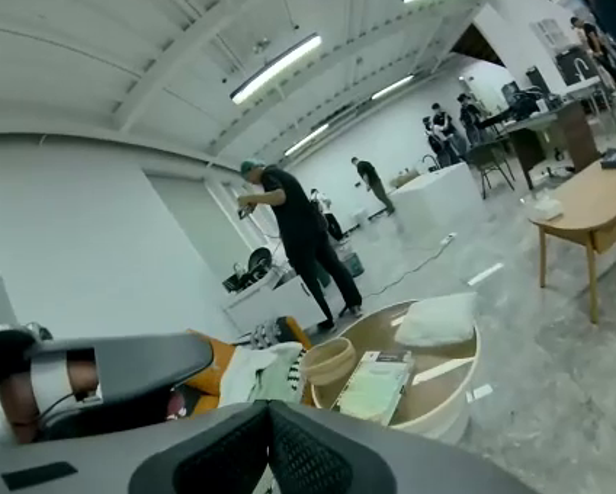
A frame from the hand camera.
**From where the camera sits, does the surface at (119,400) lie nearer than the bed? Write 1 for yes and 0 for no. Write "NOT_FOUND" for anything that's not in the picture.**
NOT_FOUND

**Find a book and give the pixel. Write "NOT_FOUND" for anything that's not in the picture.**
(377,387)

